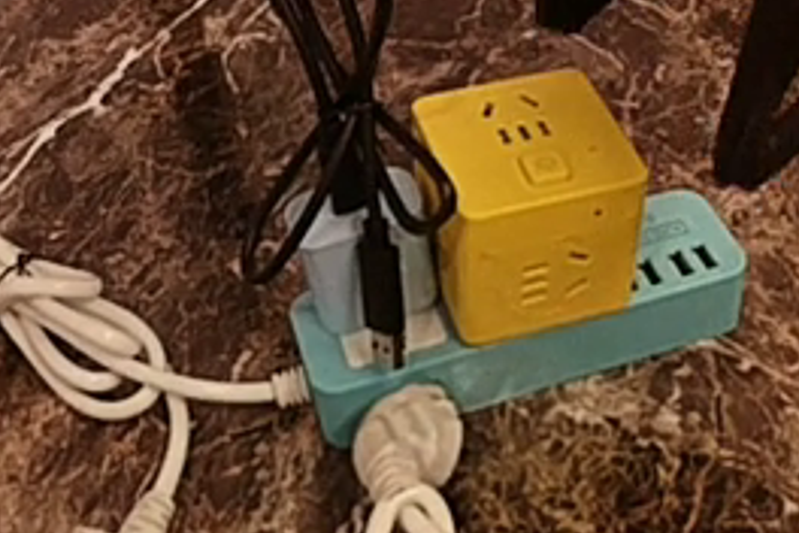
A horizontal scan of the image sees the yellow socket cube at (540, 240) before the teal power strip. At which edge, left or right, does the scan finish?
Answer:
Right.
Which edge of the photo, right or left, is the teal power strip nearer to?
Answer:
Right.
